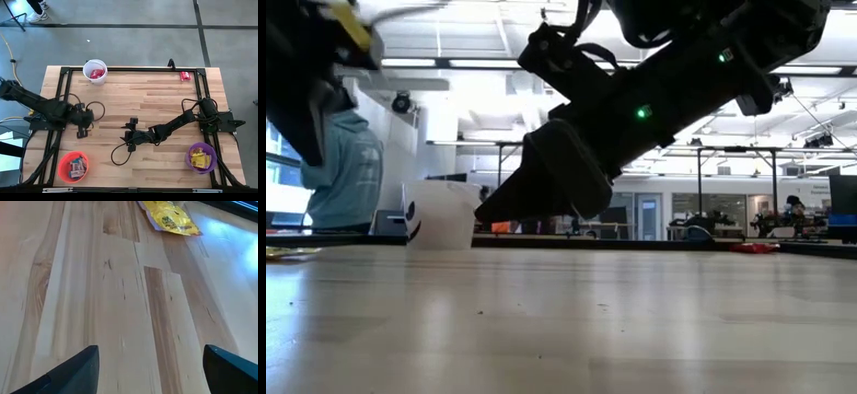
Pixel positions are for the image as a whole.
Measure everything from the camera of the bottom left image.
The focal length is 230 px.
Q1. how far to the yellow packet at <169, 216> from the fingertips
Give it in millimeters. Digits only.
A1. 251

